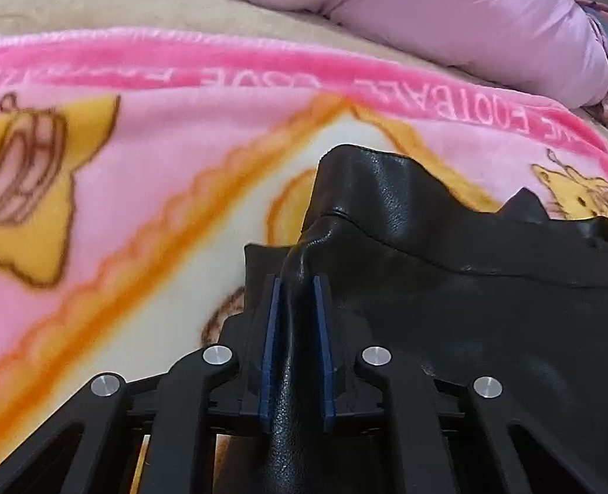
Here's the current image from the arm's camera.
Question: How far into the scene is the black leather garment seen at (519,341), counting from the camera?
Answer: I'd estimate 16.5cm.

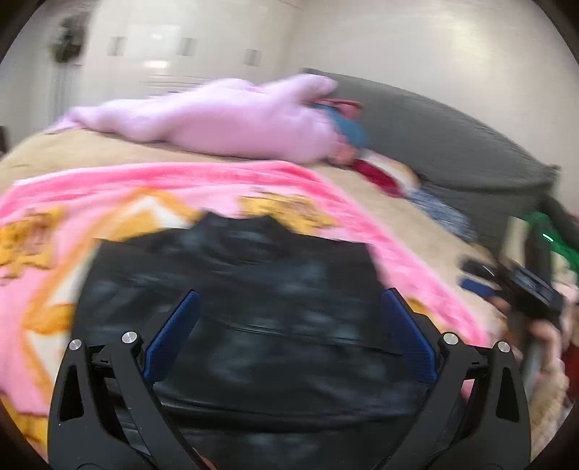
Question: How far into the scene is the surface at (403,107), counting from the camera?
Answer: I'd estimate 114.4cm.

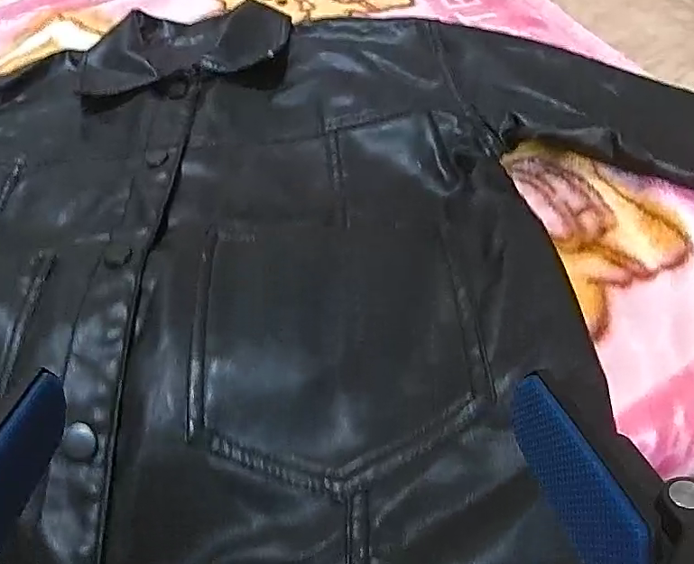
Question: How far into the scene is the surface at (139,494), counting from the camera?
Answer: I'd estimate 20.8cm.

